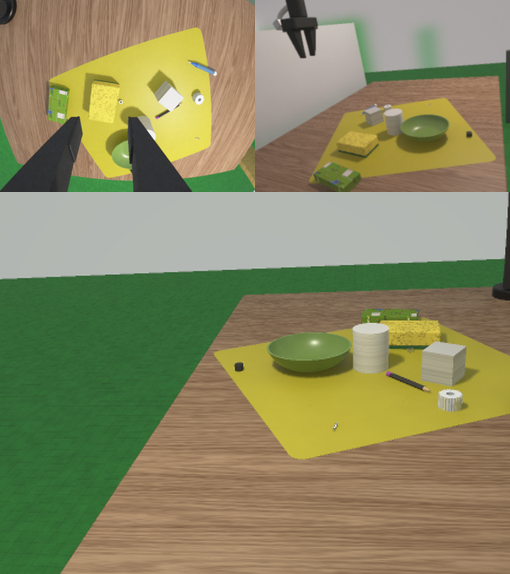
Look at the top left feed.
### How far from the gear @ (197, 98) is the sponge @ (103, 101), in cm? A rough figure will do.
26 centimetres

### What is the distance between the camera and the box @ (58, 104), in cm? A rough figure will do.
38 centimetres

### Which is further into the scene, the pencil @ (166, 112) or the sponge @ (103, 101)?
The pencil

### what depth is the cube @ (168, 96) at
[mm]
360 millimetres

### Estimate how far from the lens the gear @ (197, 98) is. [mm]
402 millimetres

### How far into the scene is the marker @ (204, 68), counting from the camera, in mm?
374 millimetres

